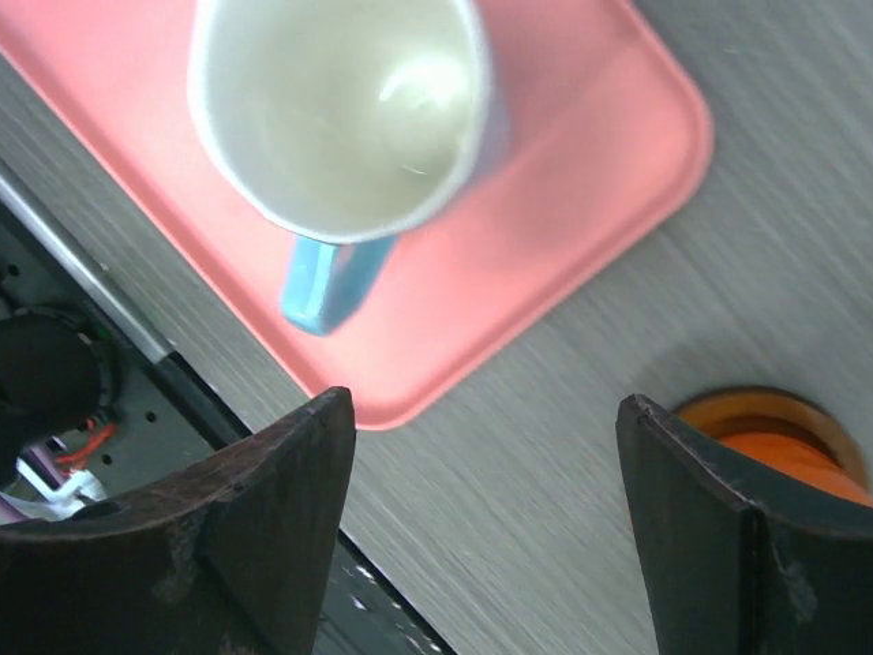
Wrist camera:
Which direction and how far sideways to align the fingertips with the pink tray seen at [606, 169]?

Right by 51 millimetres.

Which direction and how far sideways to align the fingertips with the light blue cup?

Left by 59 millimetres.

How far is the pink tray beyond where the jaws currently end, along the gripper axis?

137 millimetres.

Project the fingertip-to-light blue cup vector onto the approach axis: how long is it?

91 millimetres.

